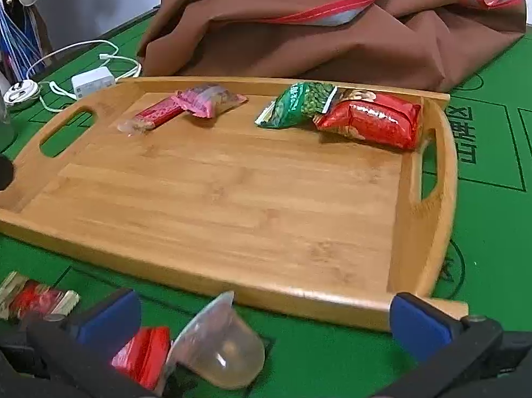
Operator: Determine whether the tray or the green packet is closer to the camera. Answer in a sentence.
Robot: The nearer to the camera, of the tray and the green packet, is the tray.
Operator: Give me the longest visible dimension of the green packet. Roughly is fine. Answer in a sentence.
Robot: The true length of the green packet, not its pixel size, is 8 centimeters.
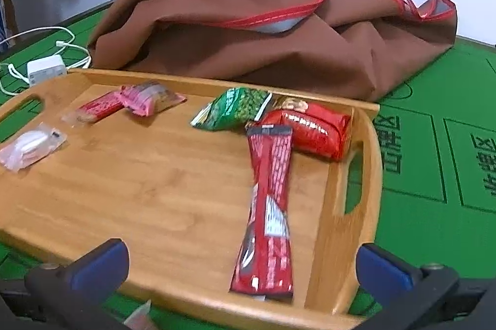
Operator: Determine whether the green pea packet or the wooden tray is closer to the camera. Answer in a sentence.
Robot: The nearer to the camera, of the green pea packet and the wooden tray, is the wooden tray.
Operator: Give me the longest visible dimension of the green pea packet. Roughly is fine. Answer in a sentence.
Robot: The true length of the green pea packet, not its pixel size, is 8 centimeters.
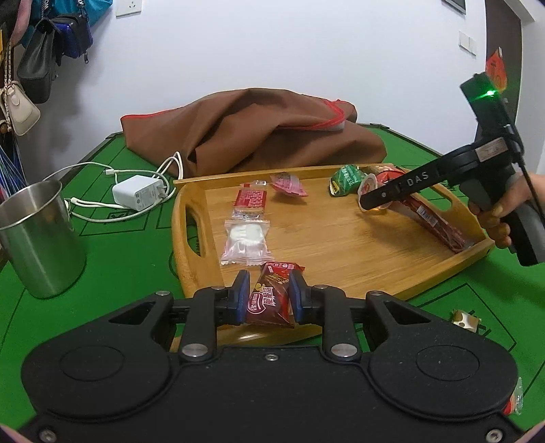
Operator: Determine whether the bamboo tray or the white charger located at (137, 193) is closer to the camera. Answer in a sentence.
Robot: The nearer to the camera, of the bamboo tray and the white charger located at (137, 193), is the bamboo tray.
